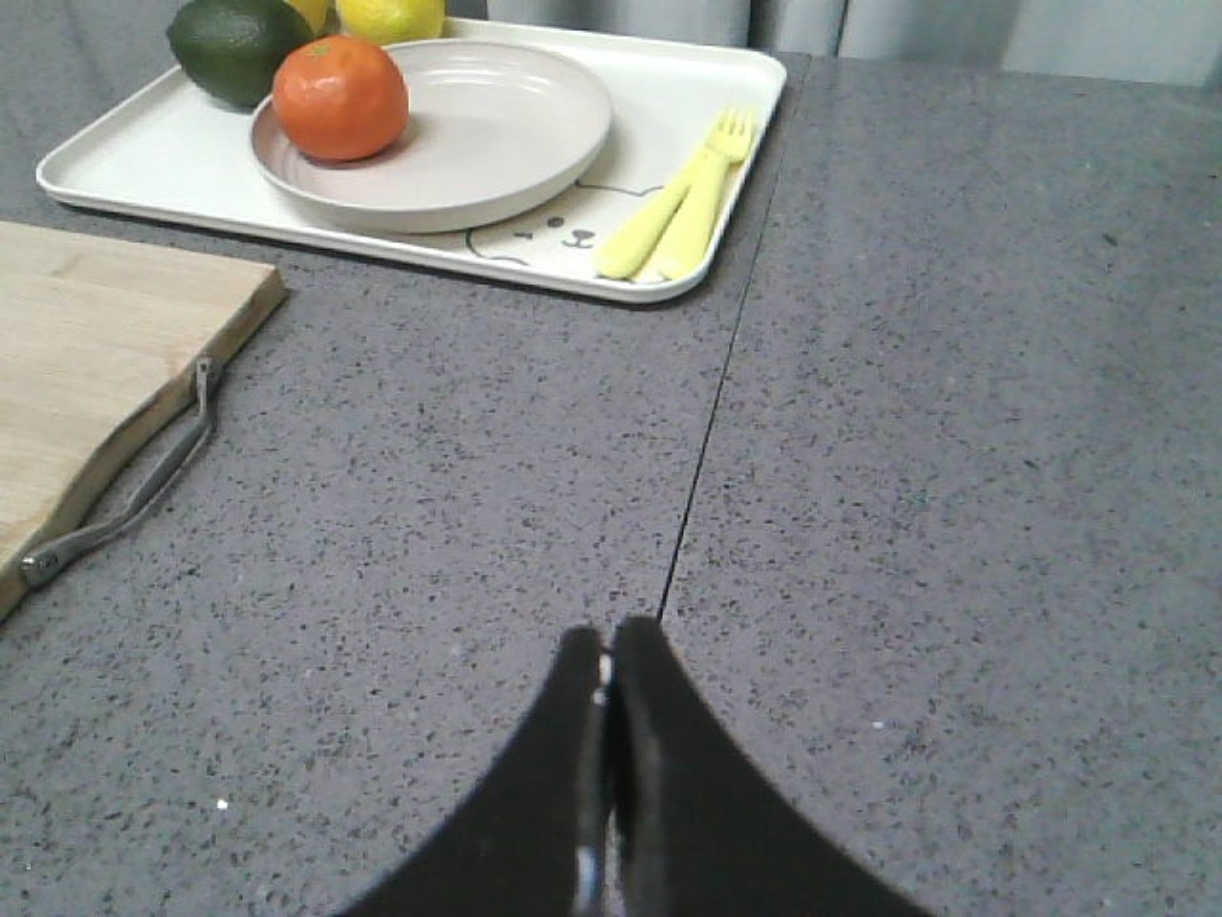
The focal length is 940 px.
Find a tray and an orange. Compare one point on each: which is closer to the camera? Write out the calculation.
Tray: pixel (167, 157), depth ≈ 55.1 cm
Orange: pixel (337, 90), depth ≈ 49.8 cm
Compare the depths: 49.8 < 55.1
Closer to the camera: orange
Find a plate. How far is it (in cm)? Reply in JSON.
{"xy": [510, 119], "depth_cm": 57.8}
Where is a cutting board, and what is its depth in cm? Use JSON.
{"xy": [107, 319], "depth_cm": 42.1}
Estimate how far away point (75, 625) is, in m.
0.327
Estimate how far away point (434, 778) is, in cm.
28.6
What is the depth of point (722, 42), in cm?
65.3
